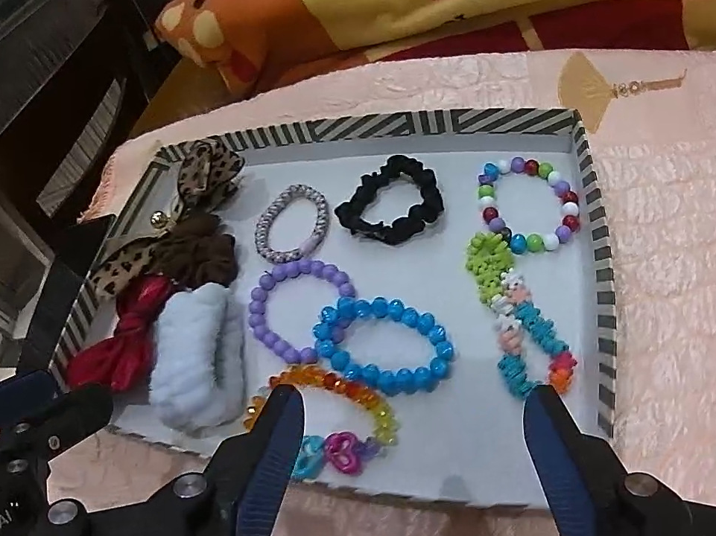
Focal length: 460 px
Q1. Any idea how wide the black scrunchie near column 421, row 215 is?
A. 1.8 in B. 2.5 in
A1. B.

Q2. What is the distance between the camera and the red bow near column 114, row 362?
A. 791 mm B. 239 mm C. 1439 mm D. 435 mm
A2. B.

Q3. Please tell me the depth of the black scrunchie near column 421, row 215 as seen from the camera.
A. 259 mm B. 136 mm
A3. A.

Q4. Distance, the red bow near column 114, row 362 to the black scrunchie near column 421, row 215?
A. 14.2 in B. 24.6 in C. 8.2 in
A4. C.

